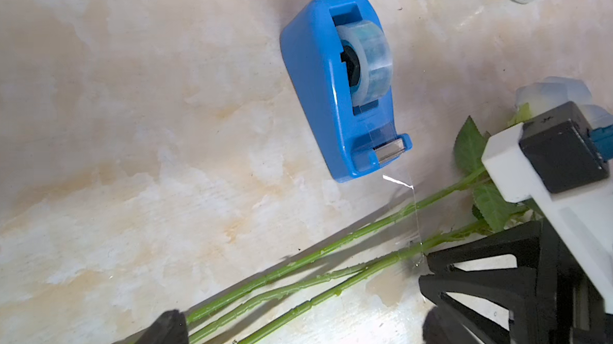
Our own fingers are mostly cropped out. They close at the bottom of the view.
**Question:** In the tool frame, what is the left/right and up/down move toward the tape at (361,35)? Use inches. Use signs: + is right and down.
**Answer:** 1.4, -1.7

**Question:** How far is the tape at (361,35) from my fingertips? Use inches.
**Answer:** 6.4

